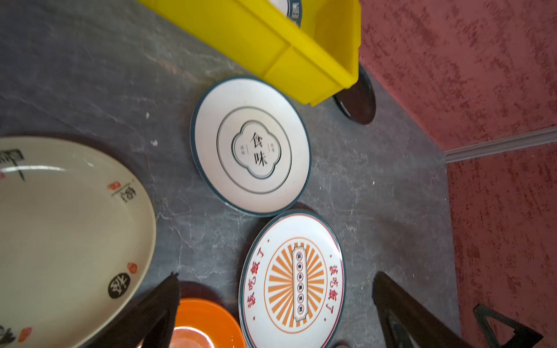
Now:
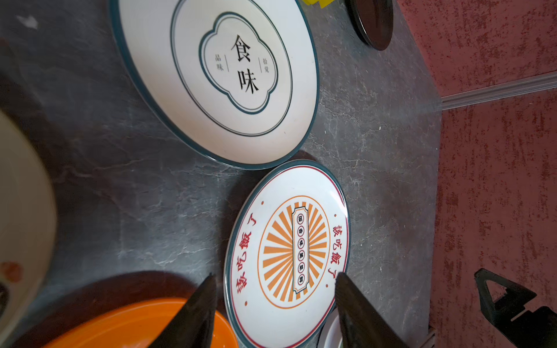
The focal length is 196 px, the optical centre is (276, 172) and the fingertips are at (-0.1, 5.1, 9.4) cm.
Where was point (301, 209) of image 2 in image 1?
[299, 248]
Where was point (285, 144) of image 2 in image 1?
[285, 198]
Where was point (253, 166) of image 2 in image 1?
[262, 214]
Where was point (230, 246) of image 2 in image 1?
[243, 270]
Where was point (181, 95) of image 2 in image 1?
[220, 171]
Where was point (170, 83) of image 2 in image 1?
[214, 164]
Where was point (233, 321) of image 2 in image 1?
[244, 330]
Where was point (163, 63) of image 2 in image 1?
[211, 154]
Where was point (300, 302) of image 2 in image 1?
[300, 330]
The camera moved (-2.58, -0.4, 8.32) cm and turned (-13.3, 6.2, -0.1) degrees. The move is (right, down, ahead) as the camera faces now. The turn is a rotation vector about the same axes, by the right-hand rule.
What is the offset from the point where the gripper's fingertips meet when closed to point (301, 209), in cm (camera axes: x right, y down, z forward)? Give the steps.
In image 1: (299, 248)
Lens distortion: small
Corrected for the turn = (299, 248) rotated by (13.3, -6.2, 0.1) degrees = (277, 199)
Parallax in x = 277 - 301 = -24 px
Pixels from centre = 277 - 276 = 1 px
Depth = (focal length * move right - pixels from centre * move ahead) / parallax = (196 * (-2.58) - 1 * 8.32) / (-24) = (-505.68 - 8.32) / (-24) = -514 / (-24) = 21.4 cm
Right of the camera ~ 2.7 cm
Down from the camera ~ 3.7 cm
Offset = (right, down, depth) - fingertips = (2.7, 3.7, 21.4) - (-0.1, 5.1, 9.4) = (2.8, -1.4, 12.0) cm
Is that point where the fingertips would close? no
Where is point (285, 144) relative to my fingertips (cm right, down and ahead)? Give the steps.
In image 1: (285, 198)
Lens distortion: small
Corrected for the turn = (285, 198) rotated by (13.3, -6.2, 0.1) degrees = (264, 152)
Parallax in x = 264 - 285 = -21 px
Pixels from centre = 264 - 276 = -12 px
Depth = (focal length * move right - pixels from centre * move ahead) / parallax = (196 * (-2.58) - (-12) * 8.32) / (-21) = (-505.68 - (-99.84)) / (-21) = -405.84 / (-21) = 19.3 cm
Right of the camera ~ 0.8 cm
Down from the camera ~ -2.6 cm
Offset = (right, down, depth) - fingertips = (0.8, -2.6, 19.3) - (-0.1, 5.1, 9.4) = (0.9, -7.7, 9.9) cm
Is that point where the fingertips would close? no
